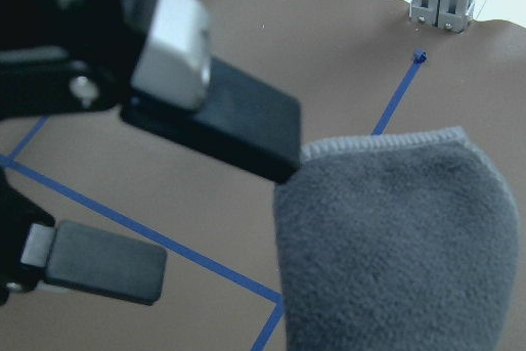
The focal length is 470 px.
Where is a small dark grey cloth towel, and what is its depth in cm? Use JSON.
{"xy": [398, 224], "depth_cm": 16.6}
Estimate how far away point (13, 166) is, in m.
0.57
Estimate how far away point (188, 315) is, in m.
0.46
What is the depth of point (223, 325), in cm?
44.7
